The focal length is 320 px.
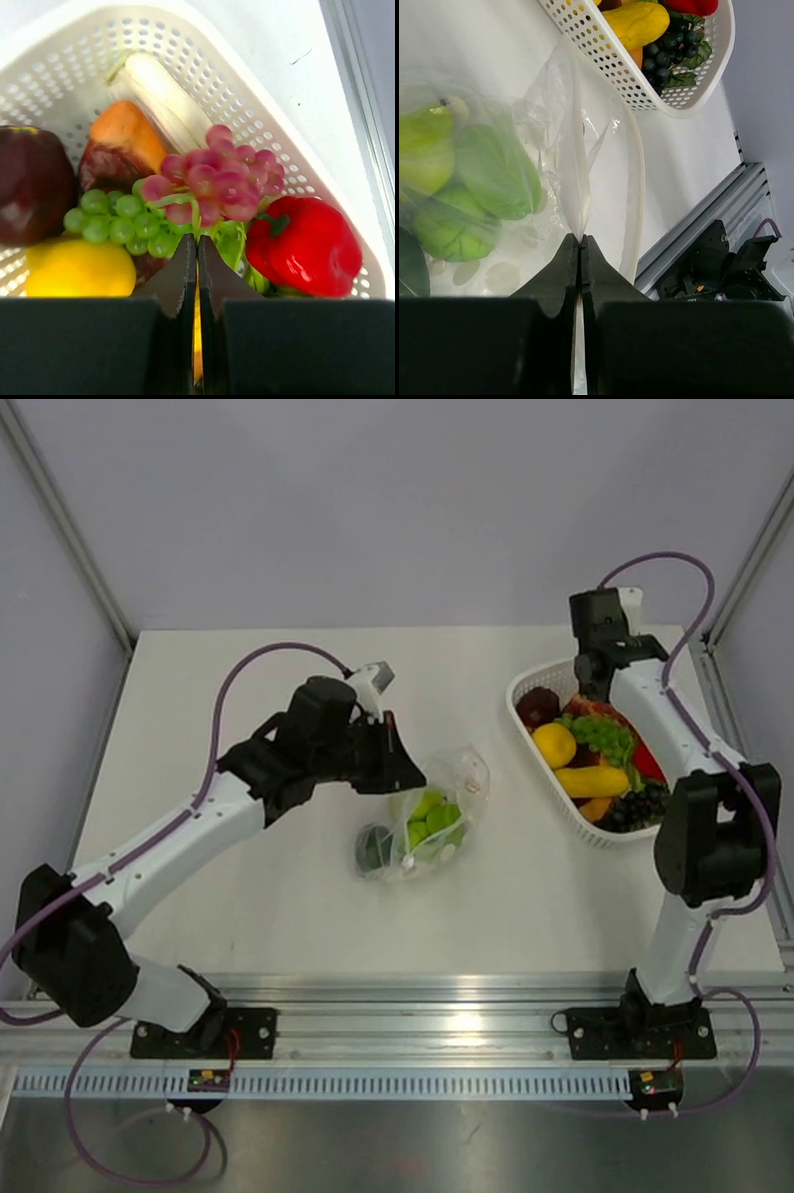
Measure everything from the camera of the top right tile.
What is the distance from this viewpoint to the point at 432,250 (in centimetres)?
26.5

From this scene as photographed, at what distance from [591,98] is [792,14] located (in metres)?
0.403

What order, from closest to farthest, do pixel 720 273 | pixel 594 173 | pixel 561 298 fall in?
1. pixel 561 298
2. pixel 594 173
3. pixel 720 273

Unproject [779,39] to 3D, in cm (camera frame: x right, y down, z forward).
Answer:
(32.5, -28.0, 57.6)

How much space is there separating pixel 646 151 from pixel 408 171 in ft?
1.087

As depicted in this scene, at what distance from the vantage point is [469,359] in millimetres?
29

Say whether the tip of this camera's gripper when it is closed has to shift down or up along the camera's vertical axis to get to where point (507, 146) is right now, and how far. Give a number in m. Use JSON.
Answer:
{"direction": "up", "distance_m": 0.068}

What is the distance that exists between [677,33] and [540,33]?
187 mm

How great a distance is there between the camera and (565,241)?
131mm

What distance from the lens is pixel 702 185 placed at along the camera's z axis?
0.581m

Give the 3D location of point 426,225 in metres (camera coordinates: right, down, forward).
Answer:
(-0.141, 0.023, 0.260)

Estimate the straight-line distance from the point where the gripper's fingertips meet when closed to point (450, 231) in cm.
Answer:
16.2

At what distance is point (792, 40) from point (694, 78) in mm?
249

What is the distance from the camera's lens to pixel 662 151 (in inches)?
20.02

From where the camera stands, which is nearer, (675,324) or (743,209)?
(675,324)

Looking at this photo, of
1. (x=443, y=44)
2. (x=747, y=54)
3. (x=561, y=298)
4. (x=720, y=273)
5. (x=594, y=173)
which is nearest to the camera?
(x=561, y=298)

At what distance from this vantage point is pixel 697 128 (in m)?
0.568

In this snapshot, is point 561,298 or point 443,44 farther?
point 443,44

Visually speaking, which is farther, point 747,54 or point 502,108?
point 747,54

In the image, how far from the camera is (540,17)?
36.8cm

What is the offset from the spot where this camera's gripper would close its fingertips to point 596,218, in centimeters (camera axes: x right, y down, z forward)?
(0.7, 0.7, 27.9)

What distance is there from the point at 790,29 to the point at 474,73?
53.9 cm

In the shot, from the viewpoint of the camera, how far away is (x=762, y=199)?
28.33 inches

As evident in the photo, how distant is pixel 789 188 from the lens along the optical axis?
0.712 metres

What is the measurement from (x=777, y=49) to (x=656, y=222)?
0.394m

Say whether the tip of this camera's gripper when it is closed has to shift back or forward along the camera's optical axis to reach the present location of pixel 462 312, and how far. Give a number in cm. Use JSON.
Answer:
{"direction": "back", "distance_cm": 11.7}

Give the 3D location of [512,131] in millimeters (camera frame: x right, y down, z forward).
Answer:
(-88, -69, 333)
